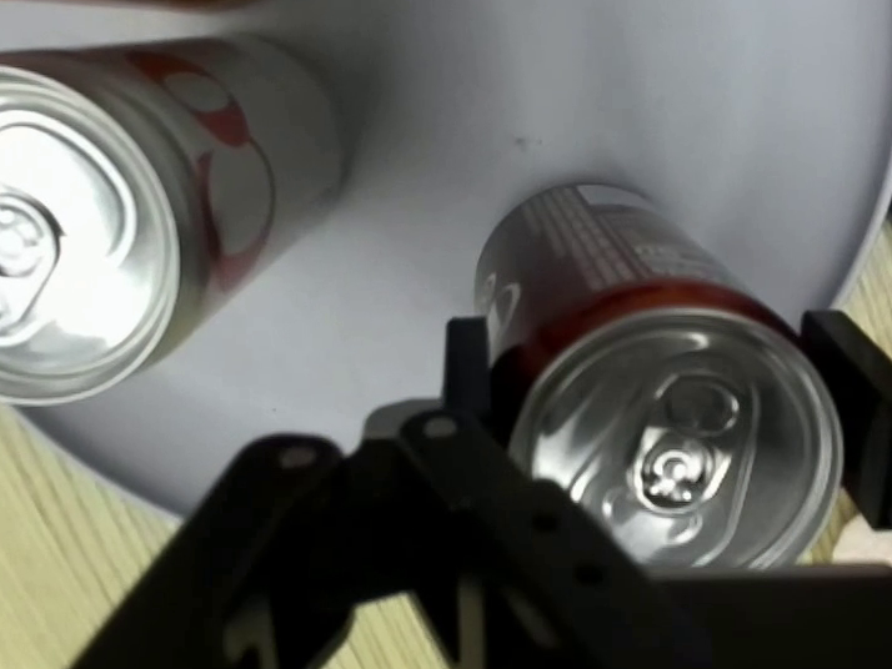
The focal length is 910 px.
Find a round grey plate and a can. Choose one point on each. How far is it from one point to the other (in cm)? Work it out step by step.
Round grey plate: pixel (602, 5), depth: about 22.5 cm
Can: pixel (86, 186), depth: about 13.8 cm
Difference in the image plane: about 10.4 cm
Depth difference = 22.5 - 13.8 = 8.7 cm
Distance = sqrt(difference in the image plane^2 + depth difference^2) = sqrt(10.4^2 + 8.7^2) = 13.6 cm
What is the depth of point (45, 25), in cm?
23.7
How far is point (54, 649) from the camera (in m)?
0.29
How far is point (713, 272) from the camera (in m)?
0.16
